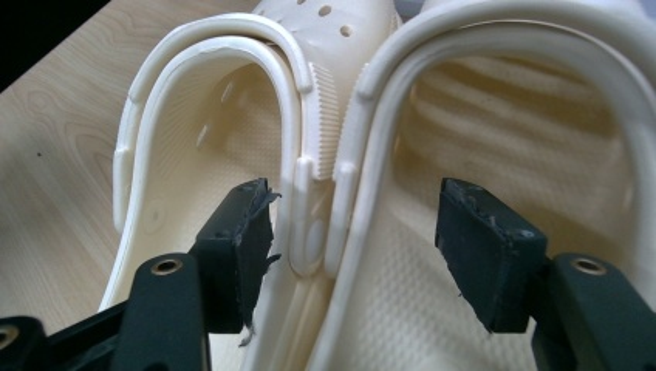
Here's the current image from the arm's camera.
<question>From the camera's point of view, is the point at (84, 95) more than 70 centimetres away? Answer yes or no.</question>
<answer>no</answer>
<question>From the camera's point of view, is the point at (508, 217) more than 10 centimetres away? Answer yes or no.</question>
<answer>no</answer>
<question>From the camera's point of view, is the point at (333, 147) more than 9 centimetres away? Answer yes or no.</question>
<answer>yes</answer>
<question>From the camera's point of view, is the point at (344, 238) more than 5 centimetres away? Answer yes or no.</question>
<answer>yes</answer>
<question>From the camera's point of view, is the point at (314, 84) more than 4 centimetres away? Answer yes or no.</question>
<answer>yes</answer>
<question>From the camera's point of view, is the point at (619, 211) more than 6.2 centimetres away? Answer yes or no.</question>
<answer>yes</answer>
